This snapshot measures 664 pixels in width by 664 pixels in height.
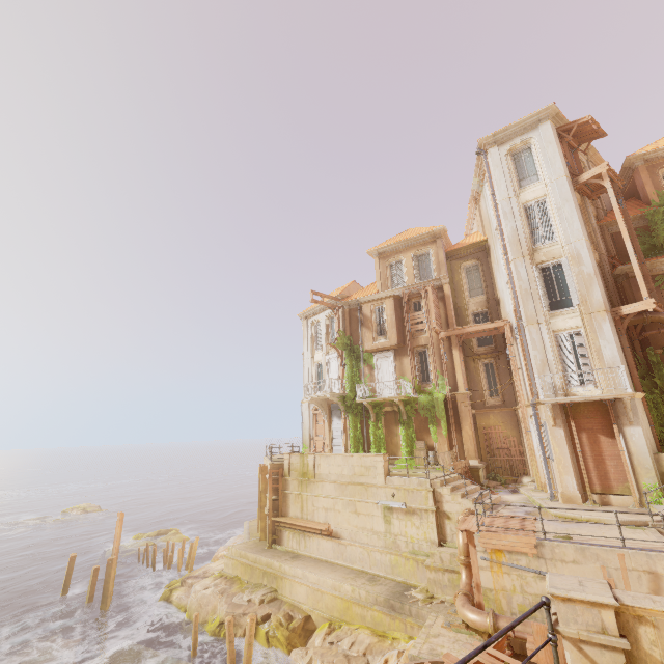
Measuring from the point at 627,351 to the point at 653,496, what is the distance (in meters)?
6.12

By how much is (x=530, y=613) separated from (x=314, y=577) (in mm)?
16612

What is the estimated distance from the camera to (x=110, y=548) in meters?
33.0

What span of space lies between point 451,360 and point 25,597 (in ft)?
117

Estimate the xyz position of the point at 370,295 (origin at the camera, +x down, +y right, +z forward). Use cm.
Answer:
(-296, 313, 2670)

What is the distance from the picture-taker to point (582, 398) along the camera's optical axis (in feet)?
47.1

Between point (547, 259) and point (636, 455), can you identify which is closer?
point (636, 455)

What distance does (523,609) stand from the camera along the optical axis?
10453mm

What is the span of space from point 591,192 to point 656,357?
9.73 metres

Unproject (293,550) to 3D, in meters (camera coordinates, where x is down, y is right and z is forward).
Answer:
(13.34, -2.38, 20.28)

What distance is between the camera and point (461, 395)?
71.1 feet

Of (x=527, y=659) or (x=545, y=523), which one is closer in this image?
(x=527, y=659)

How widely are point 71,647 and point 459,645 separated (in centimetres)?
1956

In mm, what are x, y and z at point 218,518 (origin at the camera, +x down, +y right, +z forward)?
(25996, -15858, 46344)

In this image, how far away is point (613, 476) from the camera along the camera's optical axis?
14.3 meters

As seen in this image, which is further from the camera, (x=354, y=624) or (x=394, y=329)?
(x=394, y=329)

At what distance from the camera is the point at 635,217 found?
19594 mm

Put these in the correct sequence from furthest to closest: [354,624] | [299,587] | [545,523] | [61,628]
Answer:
[61,628] → [299,587] → [354,624] → [545,523]

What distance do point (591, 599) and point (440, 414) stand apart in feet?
62.1

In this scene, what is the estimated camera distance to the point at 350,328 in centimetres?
2755

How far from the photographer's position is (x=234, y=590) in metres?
18.9

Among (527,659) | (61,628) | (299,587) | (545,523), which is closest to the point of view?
(527,659)

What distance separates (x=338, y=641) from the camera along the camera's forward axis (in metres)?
14.3
